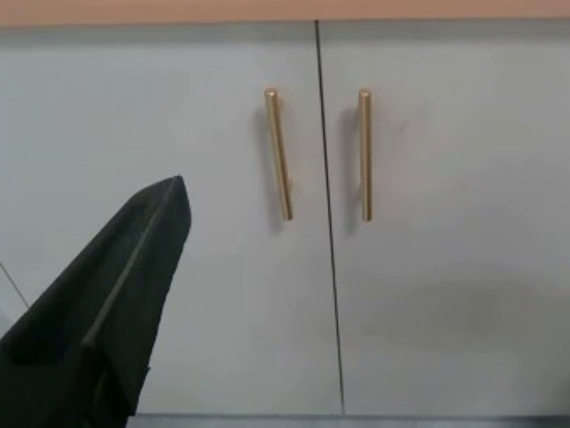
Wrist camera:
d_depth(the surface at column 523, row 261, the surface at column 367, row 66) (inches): 5.7
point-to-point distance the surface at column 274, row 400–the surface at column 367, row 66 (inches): 22.2
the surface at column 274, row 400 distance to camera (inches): 32.9
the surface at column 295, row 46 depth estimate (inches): 17.4
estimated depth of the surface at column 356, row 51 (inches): 17.4
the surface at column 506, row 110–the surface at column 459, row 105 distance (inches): 1.7
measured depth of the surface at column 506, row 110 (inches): 18.3
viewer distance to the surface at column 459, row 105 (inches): 18.4
